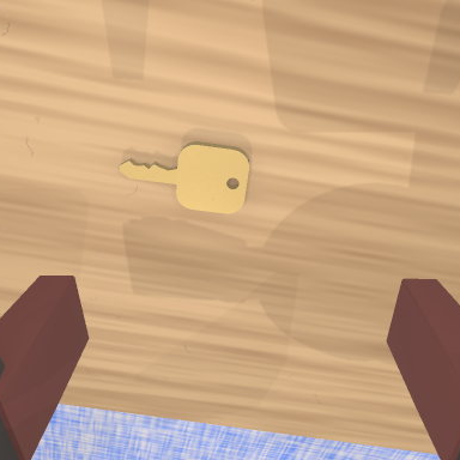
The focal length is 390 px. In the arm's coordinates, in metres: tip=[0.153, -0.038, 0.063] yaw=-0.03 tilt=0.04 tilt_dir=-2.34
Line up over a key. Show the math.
Key: at (200, 176)
Spot straight below the gripper: (241, 224)
Offset right in the image ≈ -0.014 m
Offset up in the image ≈ 0.019 m
Image right, in the arm's axes = (cos(yaw), sin(yaw)) = (cos(-0.03), sin(-0.03)) = (1.000, -0.030)
Image up, in the arm's axes = (-sin(yaw), cos(yaw)) = (0.030, 1.000)
Move = offset right * image right + offset up * image up = -0.014 * (1.000, -0.030) + 0.019 * (0.030, 1.000) = (-0.013, 0.019) m
New position = tip + move = (0.153, -0.038) + (-0.013, 0.019) = (0.140, -0.019) m
Length of the move = sqrt((-0.013)^2 + 0.019^2) = 0.023 m
Already lined up (within 0.02 m)? 0.023 >= 0.02, so no
